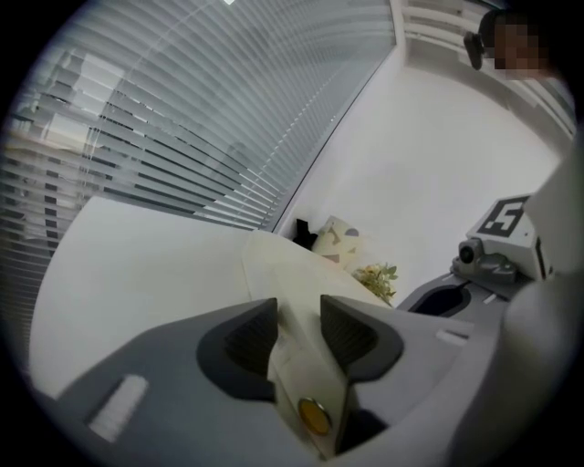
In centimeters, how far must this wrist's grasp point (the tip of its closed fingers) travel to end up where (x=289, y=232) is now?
47.6

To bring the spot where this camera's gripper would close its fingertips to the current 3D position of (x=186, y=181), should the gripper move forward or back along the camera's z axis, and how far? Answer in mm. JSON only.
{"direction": "forward", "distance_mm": 136}

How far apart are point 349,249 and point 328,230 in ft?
0.36

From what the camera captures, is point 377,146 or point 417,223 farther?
point 377,146

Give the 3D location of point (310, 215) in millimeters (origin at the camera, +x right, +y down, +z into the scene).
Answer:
(85, -83, 647)

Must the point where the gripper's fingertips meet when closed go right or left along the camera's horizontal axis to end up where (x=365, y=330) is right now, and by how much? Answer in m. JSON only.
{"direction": "right", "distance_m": 0.027}

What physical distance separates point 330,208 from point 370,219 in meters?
0.21

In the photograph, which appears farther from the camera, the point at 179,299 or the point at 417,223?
the point at 417,223

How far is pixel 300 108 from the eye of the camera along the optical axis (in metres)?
0.34

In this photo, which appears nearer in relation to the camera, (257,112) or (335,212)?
(257,112)

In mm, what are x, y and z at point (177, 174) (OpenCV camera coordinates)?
(-241, -122, 225)

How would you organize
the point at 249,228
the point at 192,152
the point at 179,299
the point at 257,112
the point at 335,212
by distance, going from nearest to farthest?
1. the point at 179,299
2. the point at 192,152
3. the point at 257,112
4. the point at 249,228
5. the point at 335,212

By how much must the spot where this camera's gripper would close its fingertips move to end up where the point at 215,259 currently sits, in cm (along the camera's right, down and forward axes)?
(-11.7, -1.6, 6.8)

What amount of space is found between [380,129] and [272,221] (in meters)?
0.78

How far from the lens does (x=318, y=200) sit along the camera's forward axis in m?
0.64

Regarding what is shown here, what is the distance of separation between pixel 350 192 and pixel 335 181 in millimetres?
97

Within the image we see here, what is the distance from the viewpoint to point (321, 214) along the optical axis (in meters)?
0.71

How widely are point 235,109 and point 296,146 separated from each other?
23.5 centimetres

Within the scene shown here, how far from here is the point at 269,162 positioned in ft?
1.27

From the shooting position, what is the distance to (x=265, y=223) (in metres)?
0.51

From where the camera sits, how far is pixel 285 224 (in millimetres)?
539

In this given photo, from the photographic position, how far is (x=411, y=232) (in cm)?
49.8

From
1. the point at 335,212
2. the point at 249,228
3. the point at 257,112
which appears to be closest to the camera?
the point at 257,112

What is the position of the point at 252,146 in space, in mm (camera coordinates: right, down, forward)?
(-106, -228, 318)

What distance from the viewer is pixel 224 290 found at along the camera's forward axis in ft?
0.45

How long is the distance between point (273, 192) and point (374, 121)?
761mm

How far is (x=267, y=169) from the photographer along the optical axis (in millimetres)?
395
